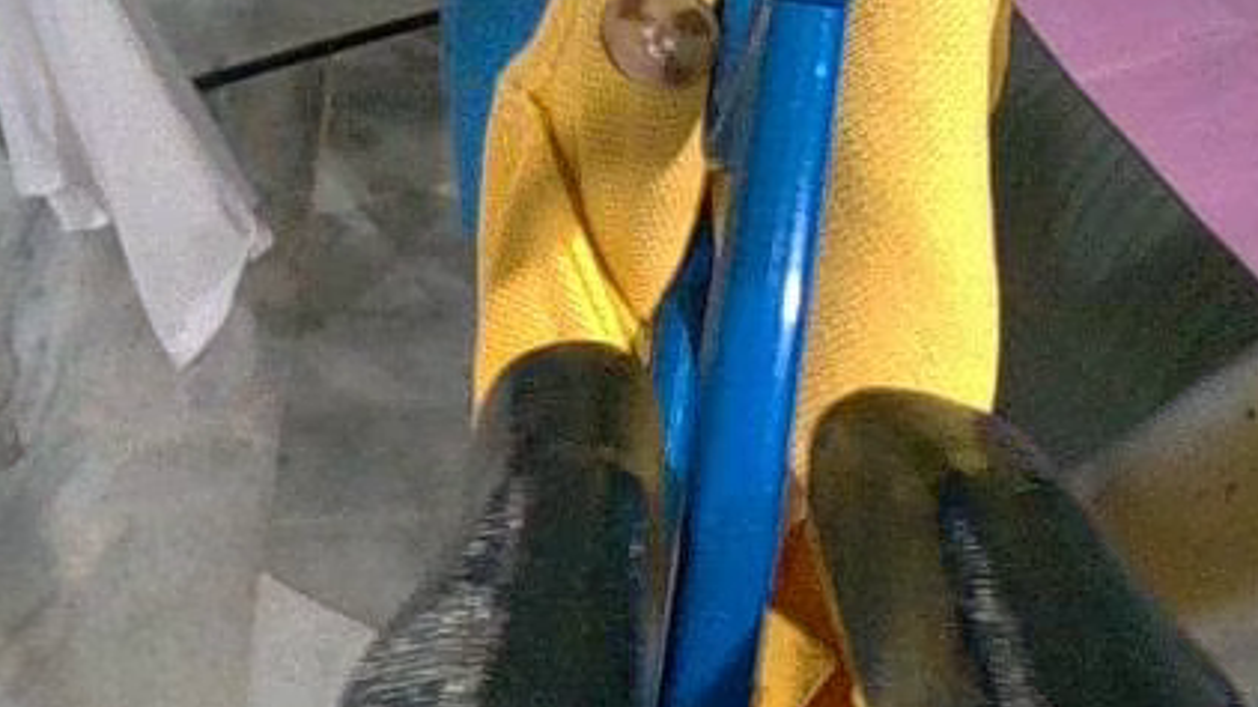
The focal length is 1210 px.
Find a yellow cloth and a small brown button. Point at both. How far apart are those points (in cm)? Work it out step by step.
Yellow cloth: at (597, 159), depth: about 12.0 cm
Small brown button: at (657, 25), depth: about 11.2 cm
Gap across the image: about 1.3 cm
Depth gap = 12.0 - 11.2 = 0.8 cm
Straight-line distance = sqrt(gap across the image^2 + depth gap^2) = sqrt(1.3^2 + 0.8^2) = 1.5 cm
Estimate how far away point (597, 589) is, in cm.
6.7
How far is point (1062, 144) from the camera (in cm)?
77.9
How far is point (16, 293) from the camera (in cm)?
113.6
